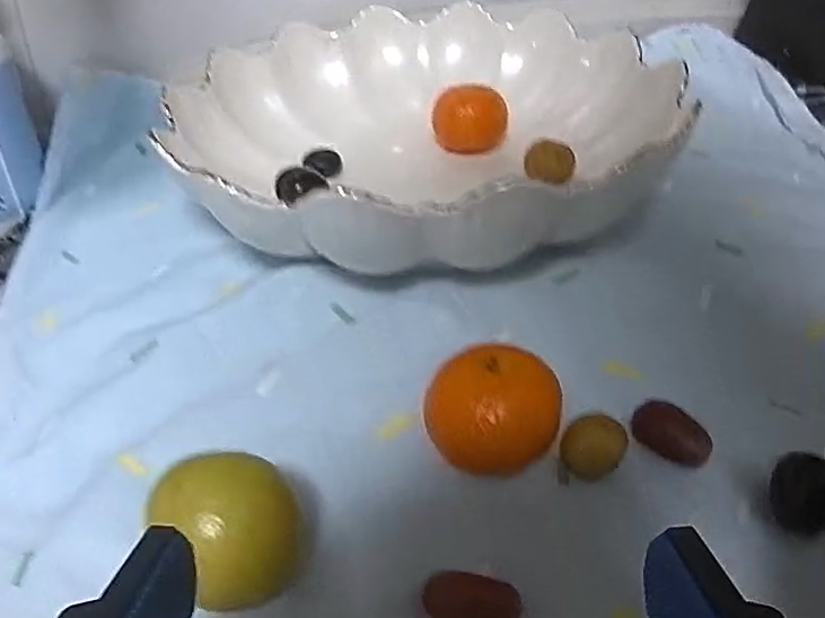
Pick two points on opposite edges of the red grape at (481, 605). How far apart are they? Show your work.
Actual size ~ 3.1 cm
Edges: (419, 594), (523, 613)
Apparent size = sqrt((523 - 419)**2 + (613 - 594)**2) = 106 px
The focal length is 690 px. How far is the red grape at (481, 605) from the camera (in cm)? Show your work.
Distance from the camera = focal length * actual size / apparent size = 690 * 3.1 / 106 = 20.2 cm
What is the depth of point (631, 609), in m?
0.192
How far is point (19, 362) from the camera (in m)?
0.285
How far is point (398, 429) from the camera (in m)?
0.252
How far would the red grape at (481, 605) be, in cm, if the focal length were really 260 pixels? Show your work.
Distance from the camera = focal length * actual size / apparent size = 260 * 3.1 / 106 = 7.6 cm
